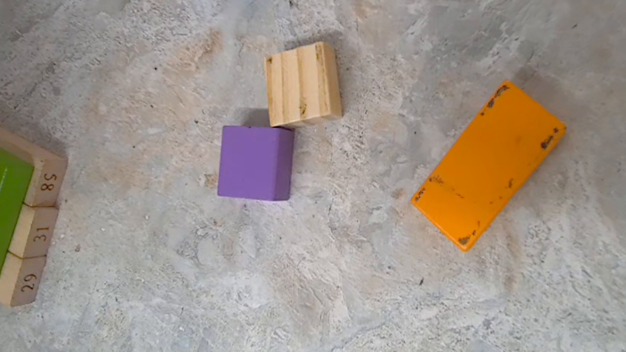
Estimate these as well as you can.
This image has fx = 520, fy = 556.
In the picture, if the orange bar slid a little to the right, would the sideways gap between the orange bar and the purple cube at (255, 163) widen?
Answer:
yes
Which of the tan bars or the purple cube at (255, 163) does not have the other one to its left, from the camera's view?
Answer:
the tan bars
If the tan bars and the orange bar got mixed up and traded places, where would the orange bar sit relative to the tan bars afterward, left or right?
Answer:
left
